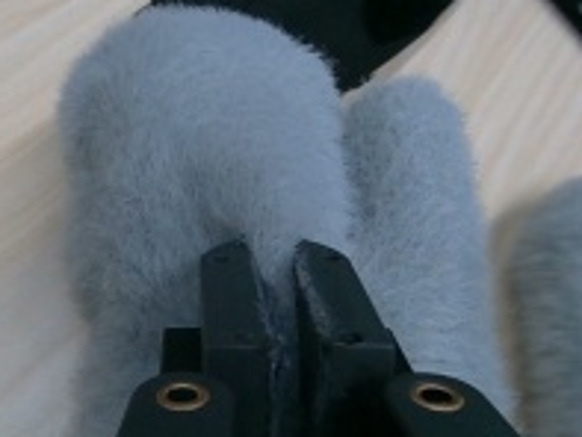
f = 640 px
Operator: Could you estimate how far the surface at (273, 243) is from the camera (mm)? Roughly is fine.
Robot: ~123 millimeters
Operator: So which is further, the surface at (320, 343) or the surface at (143, 240)?
Robot: the surface at (143, 240)
Operator: Please tell me the depth of the surface at (19, 379) as seen from the camera. I need it in mm. Roughly is fine.
Robot: ~175 millimeters
